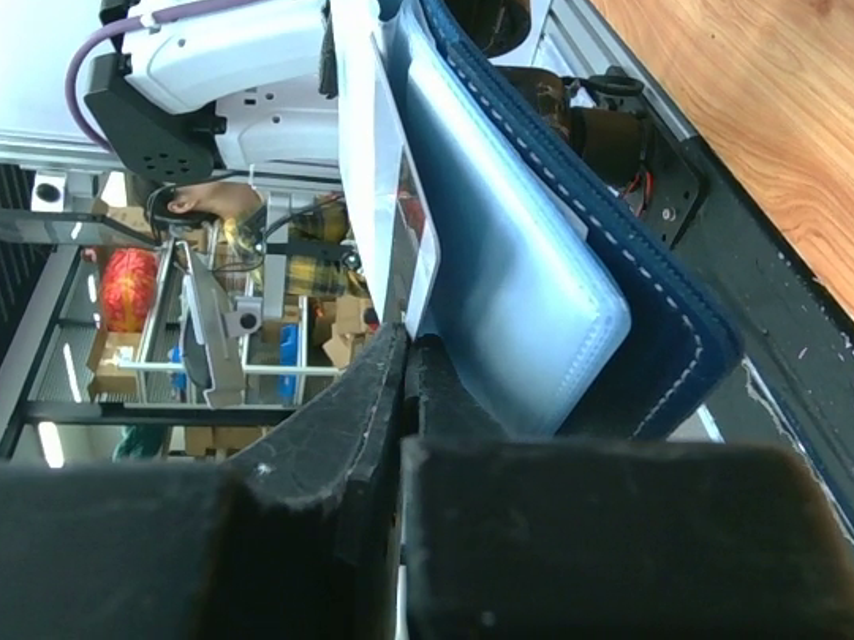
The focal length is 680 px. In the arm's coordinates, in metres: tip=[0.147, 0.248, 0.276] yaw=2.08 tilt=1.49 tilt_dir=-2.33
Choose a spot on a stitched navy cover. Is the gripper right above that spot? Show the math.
Stitched navy cover: at (679, 354)
Where the gripper would land: right of the image
Offset right in the image ≈ 0.057 m, after correcting for the viewing angle (in raw pixels, the point is left of the landing spot)
Offset up in the image ≈ -0.015 m
Image right, in the arm's axes = (cos(yaw), sin(yaw)) = (cos(2.08), sin(2.08)) = (-0.487, 0.873)
Image up, in the arm's axes = (-sin(yaw), cos(yaw)) = (-0.873, -0.487)
Move = offset right × image right + offset up × image up = 0.057 × (-0.487, 0.873) + (-0.015) × (-0.873, -0.487) = (-0.015, 0.057) m
Target = tip + move = (0.147, 0.248) + (-0.015, 0.057) = (0.132, 0.305) m
Distance to move = √((-0.015)² + 0.057²) = 0.059 m
Lined up (within 0.02 m)? 0.059 ≥ 0.02, so no
